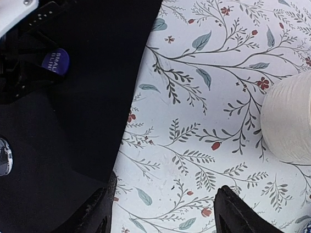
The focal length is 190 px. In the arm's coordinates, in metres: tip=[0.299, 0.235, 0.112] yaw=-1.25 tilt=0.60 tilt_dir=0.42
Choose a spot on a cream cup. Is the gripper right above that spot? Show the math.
Cream cup: pixel (297, 116)
Where the gripper would land: (169, 164)
Offset right in the image ≈ 0.111 m
Offset up in the image ≈ 0.042 m
Image right, in the arm's axes = (cos(yaw), sin(yaw)) = (cos(-1.25), sin(-1.25)) = (0.315, -0.949)
Image up, in the arm's axes = (-sin(yaw), cos(yaw)) = (0.949, 0.315)
Move = offset right * image right + offset up * image up = 0.111 * (0.315, -0.949) + 0.042 * (0.949, 0.315) = (0.075, -0.092) m
Target = tip + move = (0.299, 0.235) + (0.075, -0.092) = (0.374, 0.143) m
Length of the move = sqrt(0.075^2 + (-0.092)^2) = 0.119 m
Lined up (within 0.02 m)? 0.119 >= 0.02, so no
